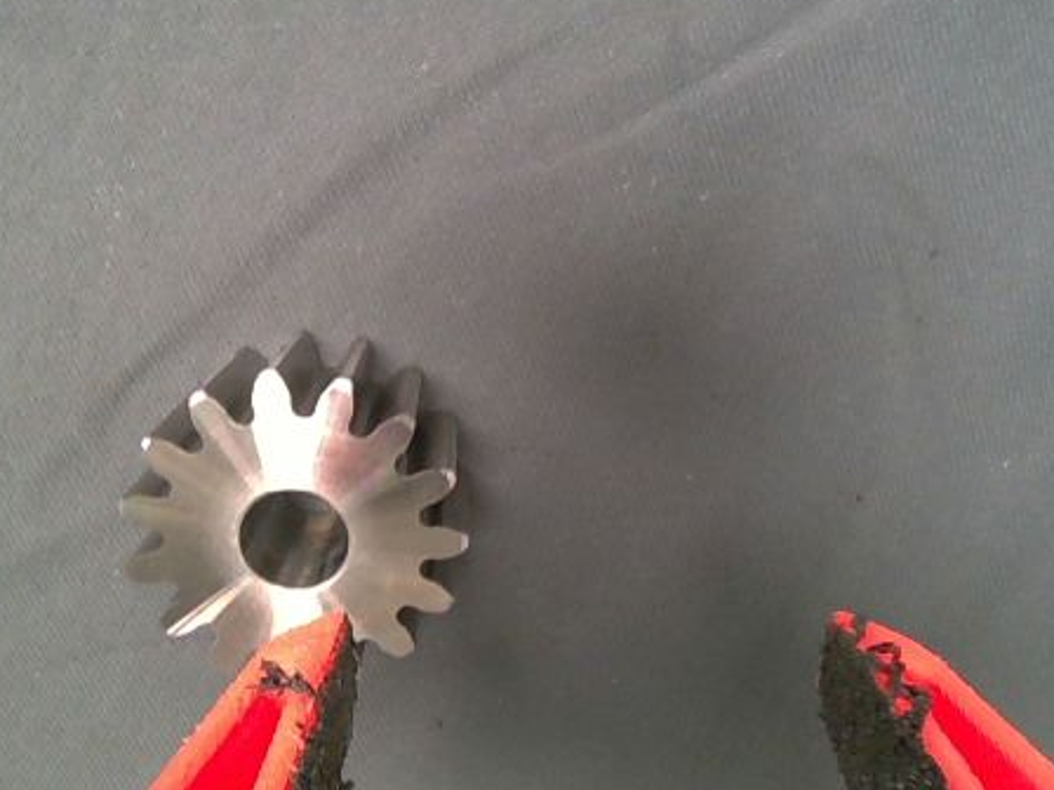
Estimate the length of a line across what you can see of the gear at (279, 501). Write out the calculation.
Real span ~ 4.6 cm
Opposite edges: (126, 514), (451, 487)
Span in the image = sqrt((451 - 126)**2 + (514 - 487)**2) = 326 px
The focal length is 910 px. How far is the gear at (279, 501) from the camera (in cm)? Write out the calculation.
Depth = focal length * real span / span in the image = 910 * 4.6 / 326 = 12.8 cm
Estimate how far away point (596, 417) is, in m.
0.16
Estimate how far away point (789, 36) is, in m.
0.14
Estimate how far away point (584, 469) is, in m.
0.16
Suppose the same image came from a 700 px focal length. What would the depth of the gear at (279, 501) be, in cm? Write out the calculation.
Depth = focal length * real span / span in the image = 700 * 4.6 / 326 = 9.9 cm
